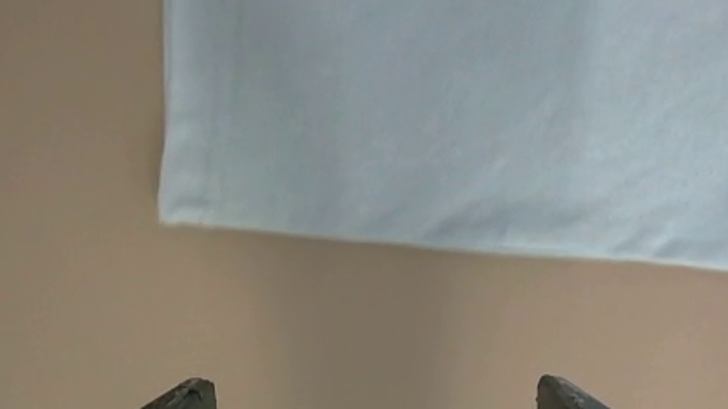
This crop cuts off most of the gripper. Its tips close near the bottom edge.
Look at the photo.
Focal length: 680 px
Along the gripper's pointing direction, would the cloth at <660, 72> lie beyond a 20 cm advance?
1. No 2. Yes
1
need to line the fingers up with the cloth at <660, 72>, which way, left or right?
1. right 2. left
1
